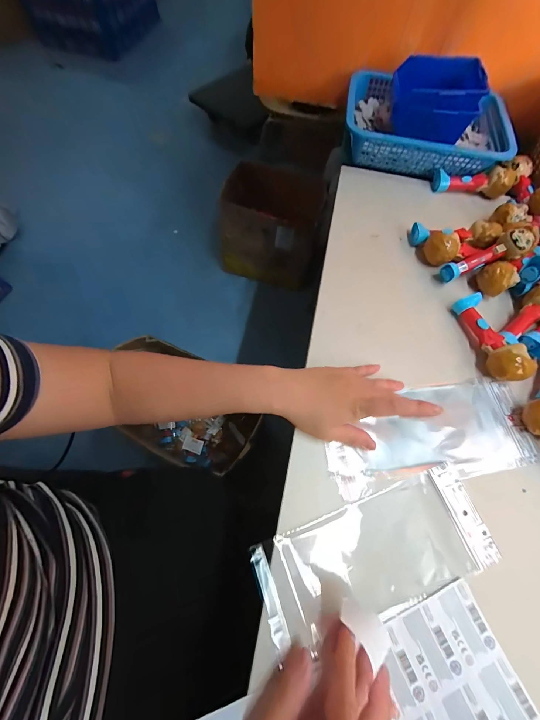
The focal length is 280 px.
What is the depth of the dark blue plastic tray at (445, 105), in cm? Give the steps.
Opposite edges: (390, 92), (489, 92)
Real size ≈ 17.1 cm
Size in pixels = 489 − 390 = 99 px
Distance = focal length × real size / size in pixels = 280 × 17.1 / 99 = 48.4 cm
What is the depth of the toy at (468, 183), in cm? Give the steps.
Opposite edges: (430, 186), (517, 180)
Real size ≈ 15.5 cm
Size in pixels = √((517 − 430)² + (186 − 180)²) = 87 px
Distance = focal length × real size / size in pixels = 280 × 15.5 / 87 = 49.9 cm
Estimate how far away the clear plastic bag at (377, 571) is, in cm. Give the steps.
Opposite edges: (265, 611), (479, 515)
Real size ≈ 23.5 cm
Size in pixels = √((479 − 265)² + (611 − 515)²) = 235 px
Distance = focal length × real size / size in pixels = 280 × 23.5 / 235 = 28.0 cm
